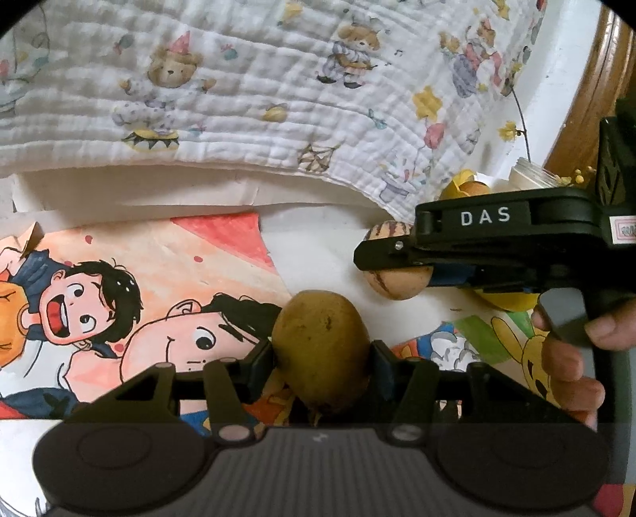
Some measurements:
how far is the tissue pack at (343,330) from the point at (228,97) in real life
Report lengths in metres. No tissue pack in view.
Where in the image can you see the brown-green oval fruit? (320,350)
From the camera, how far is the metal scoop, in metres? Not in the image.
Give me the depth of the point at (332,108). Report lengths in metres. Approx. 0.192 m.
